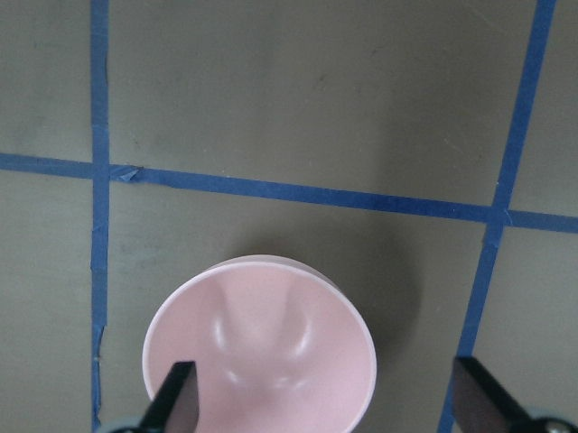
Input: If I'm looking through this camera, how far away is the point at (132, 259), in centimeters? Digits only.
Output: 26
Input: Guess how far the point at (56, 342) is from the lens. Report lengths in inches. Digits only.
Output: 11
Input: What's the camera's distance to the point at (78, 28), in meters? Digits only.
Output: 0.23
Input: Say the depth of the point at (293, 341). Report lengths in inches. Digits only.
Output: 10
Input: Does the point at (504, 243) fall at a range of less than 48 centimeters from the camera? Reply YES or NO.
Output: YES
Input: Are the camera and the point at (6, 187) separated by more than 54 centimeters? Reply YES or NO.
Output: NO
